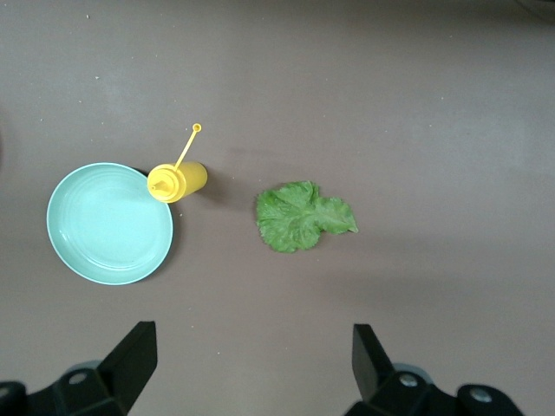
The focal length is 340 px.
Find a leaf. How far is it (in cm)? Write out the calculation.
Location: (293, 214)
Endpoints: (259, 229), (343, 201)
Apparent size = sqrt((343 - 259)^2 + (229 - 201)^2) = 89 px
Actual size ≈ 14.5 cm
Depth = focal length * actual size / apparent size = 340 * 14.5 / 89 = 55.4 cm
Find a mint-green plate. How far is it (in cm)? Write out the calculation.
Location: (110, 231)
Endpoints: (69, 174), (148, 275)
Apparent size = sqrt((148 - 69)^2 + (275 - 174)^2) = 128 px
Actual size ≈ 19.9 cm
Depth = focal length * actual size / apparent size = 340 * 19.9 / 128 = 52.9 cm
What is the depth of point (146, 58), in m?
0.514
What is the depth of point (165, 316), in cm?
58.3
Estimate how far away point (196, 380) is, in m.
0.604
